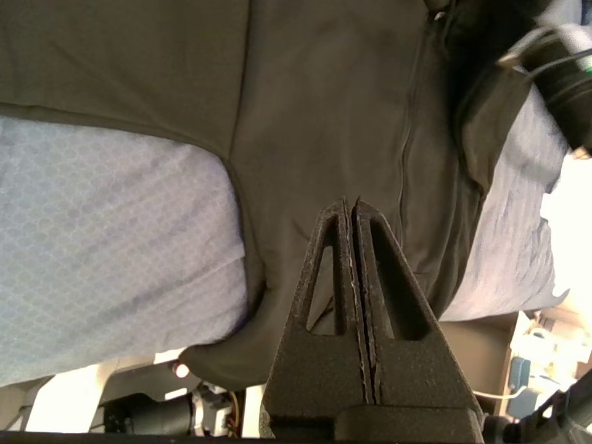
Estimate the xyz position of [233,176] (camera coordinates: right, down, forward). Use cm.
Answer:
(-5.0, -3.6, 33.0)

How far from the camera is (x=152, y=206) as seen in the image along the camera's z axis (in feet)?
0.959

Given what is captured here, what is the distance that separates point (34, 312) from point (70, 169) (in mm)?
95

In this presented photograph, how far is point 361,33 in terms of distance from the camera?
0.416 metres

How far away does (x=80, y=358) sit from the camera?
12.21 inches

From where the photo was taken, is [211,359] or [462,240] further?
[462,240]

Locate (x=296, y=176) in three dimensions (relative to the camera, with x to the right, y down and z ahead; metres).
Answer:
(0.001, -0.042, 0.371)

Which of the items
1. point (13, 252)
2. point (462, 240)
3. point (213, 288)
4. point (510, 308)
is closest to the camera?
point (13, 252)

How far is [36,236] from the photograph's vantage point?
0.249m

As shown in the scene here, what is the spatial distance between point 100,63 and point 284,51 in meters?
0.150

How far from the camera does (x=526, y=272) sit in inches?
39.66

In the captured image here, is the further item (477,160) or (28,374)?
(477,160)

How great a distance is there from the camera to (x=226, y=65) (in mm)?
304

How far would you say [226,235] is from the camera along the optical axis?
343mm

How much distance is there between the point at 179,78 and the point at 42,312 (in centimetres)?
17.9

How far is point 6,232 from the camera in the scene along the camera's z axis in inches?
9.45

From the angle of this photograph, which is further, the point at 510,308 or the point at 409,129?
the point at 510,308

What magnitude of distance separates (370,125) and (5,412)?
673 mm

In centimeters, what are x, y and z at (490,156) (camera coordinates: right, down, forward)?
(32.6, -10.9, 66.3)

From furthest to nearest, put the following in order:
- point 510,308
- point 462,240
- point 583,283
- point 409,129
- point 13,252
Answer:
point 583,283
point 510,308
point 462,240
point 409,129
point 13,252

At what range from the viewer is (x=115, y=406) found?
706 mm

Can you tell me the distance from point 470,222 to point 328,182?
1.167 feet

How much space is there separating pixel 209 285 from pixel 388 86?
0.302 metres
